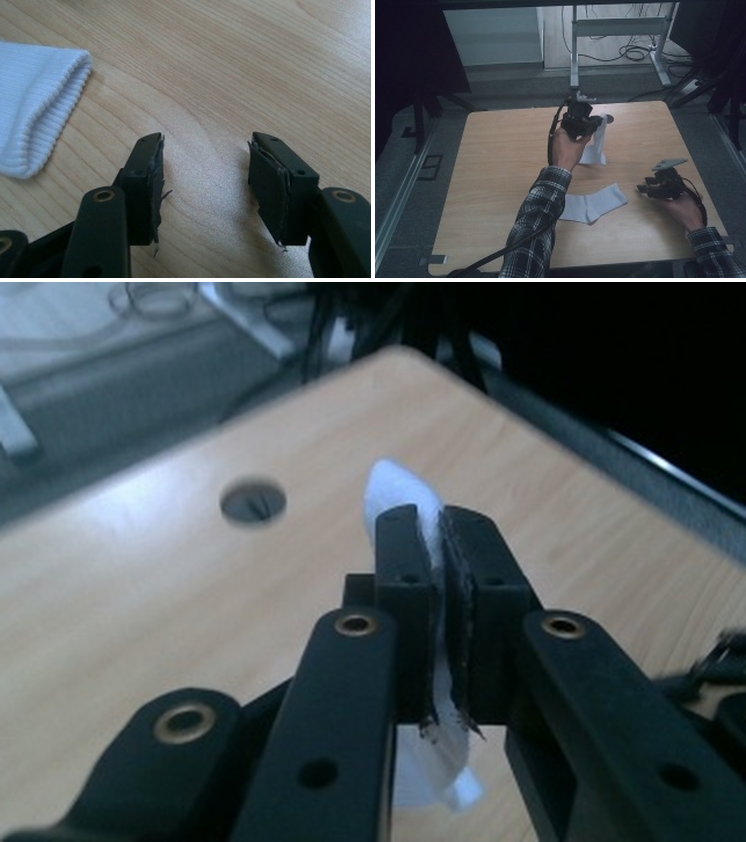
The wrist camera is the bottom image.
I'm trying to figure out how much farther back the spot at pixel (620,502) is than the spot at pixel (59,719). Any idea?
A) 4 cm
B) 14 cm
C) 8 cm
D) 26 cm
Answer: B)
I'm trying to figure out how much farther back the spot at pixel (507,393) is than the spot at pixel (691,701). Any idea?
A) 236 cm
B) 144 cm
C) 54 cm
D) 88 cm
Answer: B)
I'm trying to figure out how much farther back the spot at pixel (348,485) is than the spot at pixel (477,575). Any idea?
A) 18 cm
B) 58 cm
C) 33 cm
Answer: C)
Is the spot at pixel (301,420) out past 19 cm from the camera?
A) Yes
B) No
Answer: A)
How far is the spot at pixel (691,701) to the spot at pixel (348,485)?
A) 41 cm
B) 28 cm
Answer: B)
